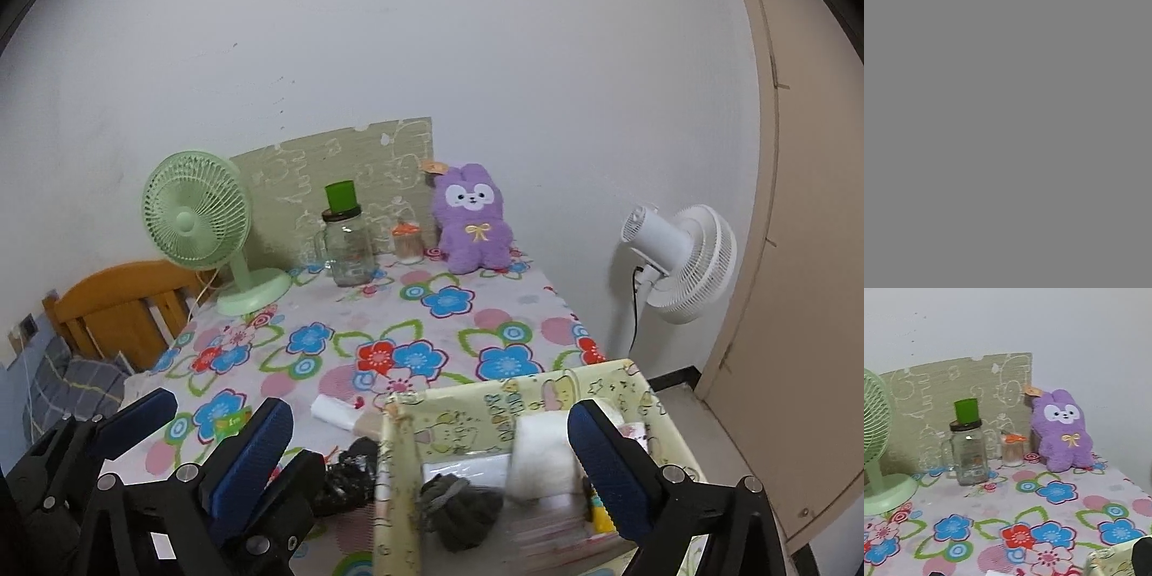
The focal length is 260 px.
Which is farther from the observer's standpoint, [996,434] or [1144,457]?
[1144,457]

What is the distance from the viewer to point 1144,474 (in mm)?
852

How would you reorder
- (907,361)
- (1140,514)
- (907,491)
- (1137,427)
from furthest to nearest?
1. (1137,427)
2. (907,361)
3. (907,491)
4. (1140,514)

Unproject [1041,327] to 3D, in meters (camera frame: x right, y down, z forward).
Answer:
(0.081, -0.291, 0.666)

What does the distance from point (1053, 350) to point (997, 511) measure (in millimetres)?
457

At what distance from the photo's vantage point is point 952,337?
634mm

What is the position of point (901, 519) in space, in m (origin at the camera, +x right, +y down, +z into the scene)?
(-0.223, 0.163, 0.477)

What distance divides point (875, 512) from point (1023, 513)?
0.334 meters

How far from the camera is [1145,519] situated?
39.1 centimetres

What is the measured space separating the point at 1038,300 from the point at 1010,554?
621 millimetres

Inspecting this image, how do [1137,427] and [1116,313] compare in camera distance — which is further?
[1137,427]

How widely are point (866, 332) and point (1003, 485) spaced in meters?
0.546

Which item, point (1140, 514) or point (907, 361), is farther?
point (907, 361)

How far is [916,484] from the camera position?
617 mm

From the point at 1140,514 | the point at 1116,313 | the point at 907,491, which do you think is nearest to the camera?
the point at 1140,514

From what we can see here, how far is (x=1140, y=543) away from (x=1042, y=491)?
0.445 m

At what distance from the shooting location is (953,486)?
1.940 feet

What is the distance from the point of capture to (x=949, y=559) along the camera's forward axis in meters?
0.355

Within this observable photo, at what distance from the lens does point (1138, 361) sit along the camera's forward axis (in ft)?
2.406

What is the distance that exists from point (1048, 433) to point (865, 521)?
47.1 cm

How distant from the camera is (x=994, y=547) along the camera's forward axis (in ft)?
1.216

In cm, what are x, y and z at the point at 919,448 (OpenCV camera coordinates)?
(-24.4, 3.5, 68.9)

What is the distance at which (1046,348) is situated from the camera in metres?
0.684
